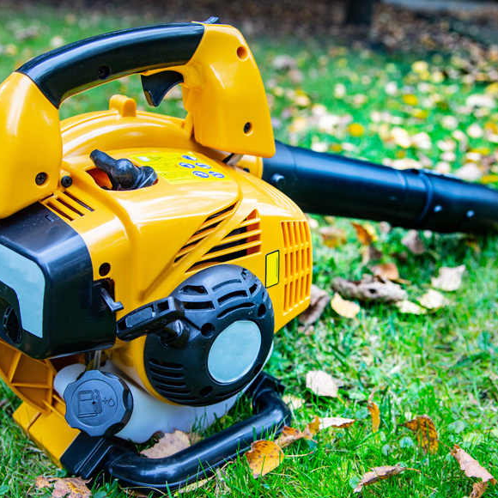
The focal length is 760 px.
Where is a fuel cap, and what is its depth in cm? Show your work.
Position in the image: (98, 403)
Opposite edges: (64, 399), (132, 407)
Apparent size = sqrt((132 - 64)**2 + (407 - 399)**2) = 68 px
Real size ~ 5.2 cm
Distance = focal length * real size / apparent size = 760 * 5.2 / 68 = 58.1 cm
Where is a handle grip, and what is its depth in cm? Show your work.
Position in the image: (112, 57)
Opposite edges: (27, 76), (203, 33)
Apparent size = sqrt((203 - 27)**2 + (76 - 33)**2) = 181 px
Real size ~ 13.8 cm
Distance = focal length * real size / apparent size = 760 * 13.8 / 181 = 57.9 cm
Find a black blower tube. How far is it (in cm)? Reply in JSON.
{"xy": [396, 195], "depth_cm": 83.1}
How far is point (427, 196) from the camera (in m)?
0.854
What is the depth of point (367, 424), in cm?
67.9
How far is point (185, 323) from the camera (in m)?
0.557
